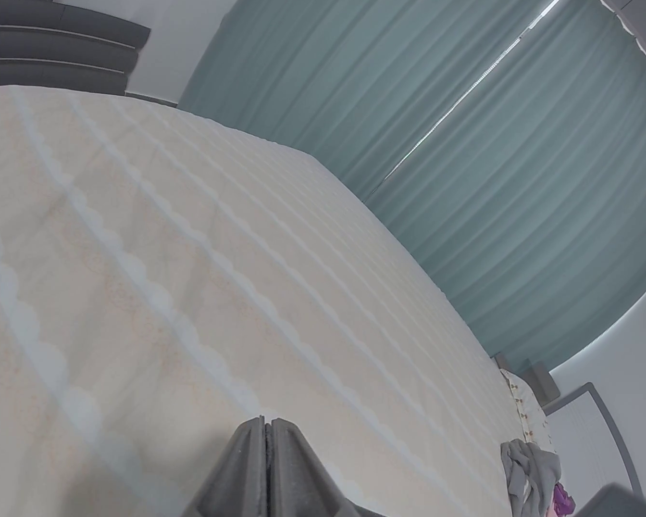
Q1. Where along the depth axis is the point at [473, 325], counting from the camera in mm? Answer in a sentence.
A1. The point at [473, 325] is at a depth of 1465 mm.

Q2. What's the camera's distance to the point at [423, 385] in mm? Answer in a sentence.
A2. Measured from the camera, the point at [423, 385] is 332 mm away.

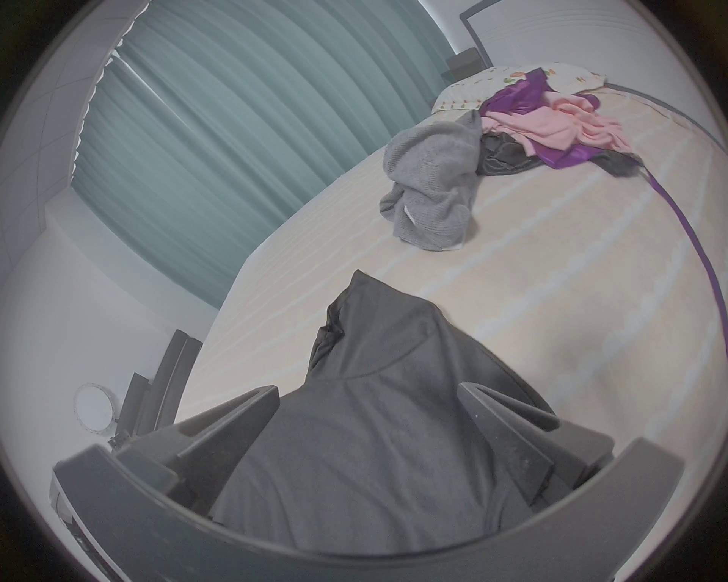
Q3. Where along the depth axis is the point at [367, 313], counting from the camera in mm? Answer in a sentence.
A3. The point at [367, 313] is at a depth of 243 mm.

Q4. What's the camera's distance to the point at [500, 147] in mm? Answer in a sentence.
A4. Measured from the camera, the point at [500, 147] is 240 mm away.

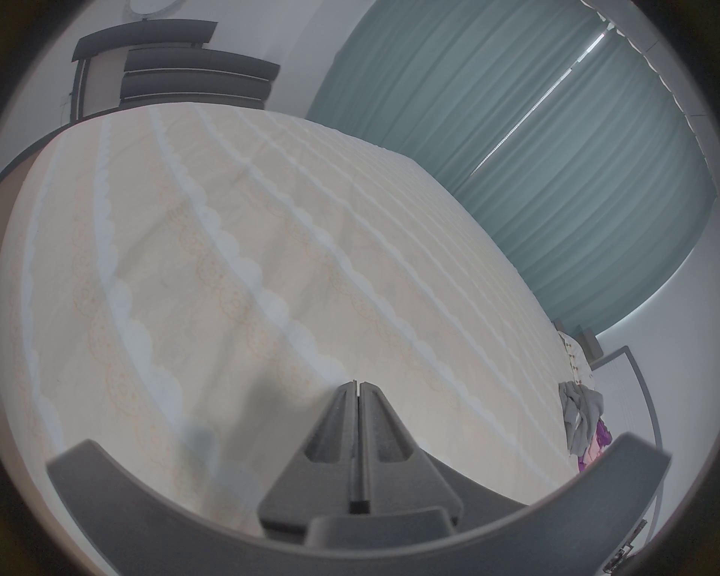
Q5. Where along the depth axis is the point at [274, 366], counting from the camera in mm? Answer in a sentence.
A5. The point at [274, 366] is at a depth of 97 mm.

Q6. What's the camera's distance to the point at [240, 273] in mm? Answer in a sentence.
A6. Measured from the camera, the point at [240, 273] is 114 mm away.

